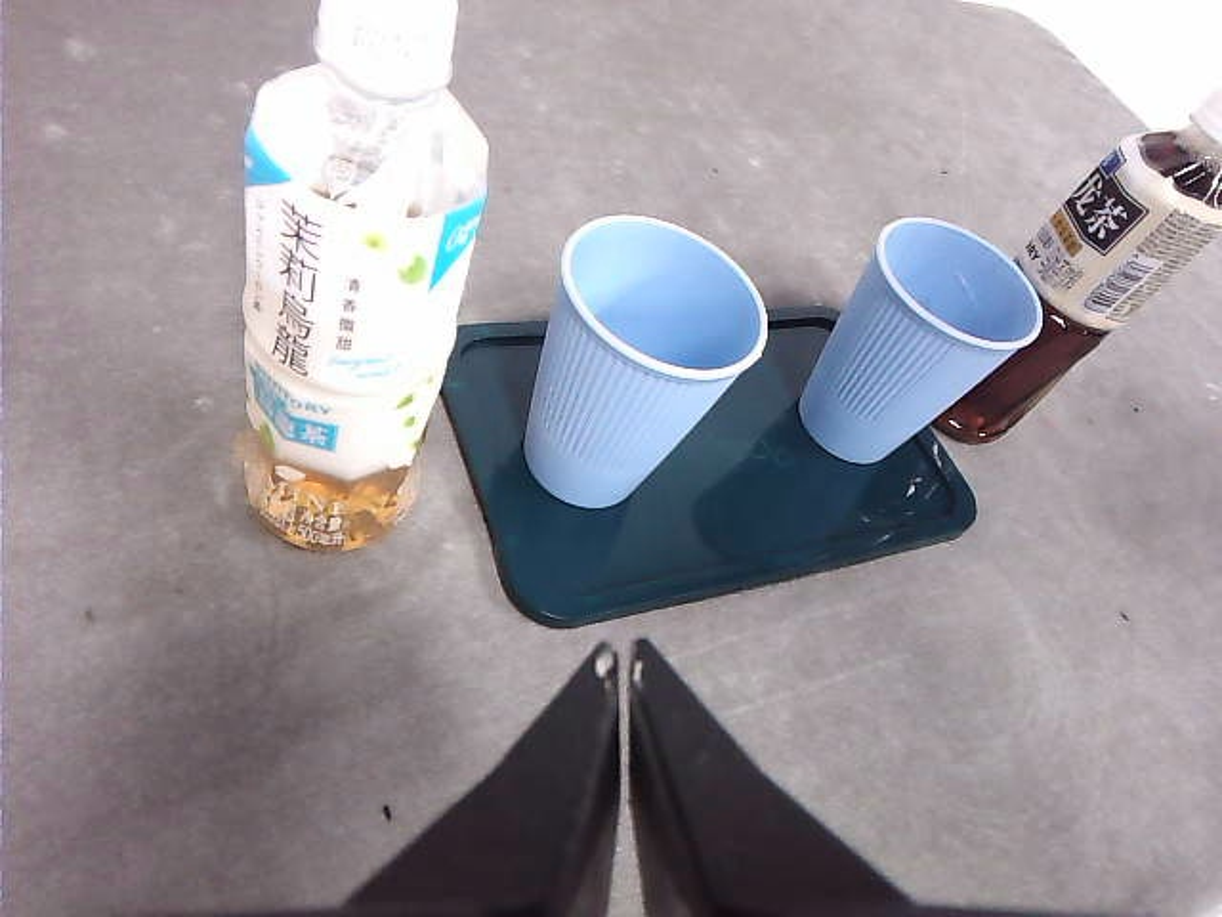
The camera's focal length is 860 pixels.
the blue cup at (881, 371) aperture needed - 7.0 cm
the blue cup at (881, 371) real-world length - 12.2 cm
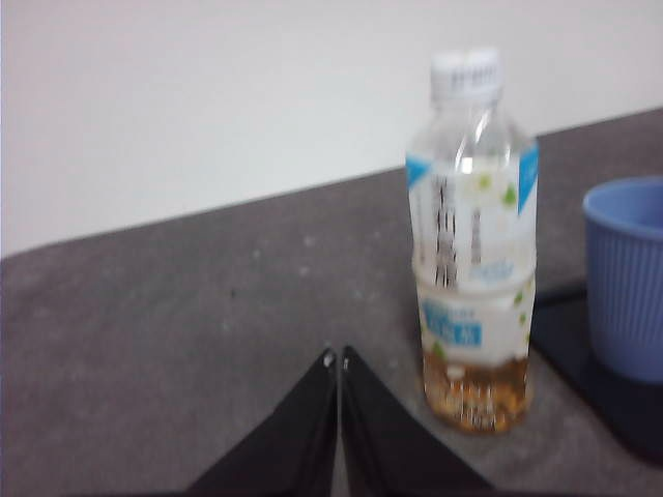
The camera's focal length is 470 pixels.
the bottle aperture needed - 6.0 cm
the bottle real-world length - 21.0 cm
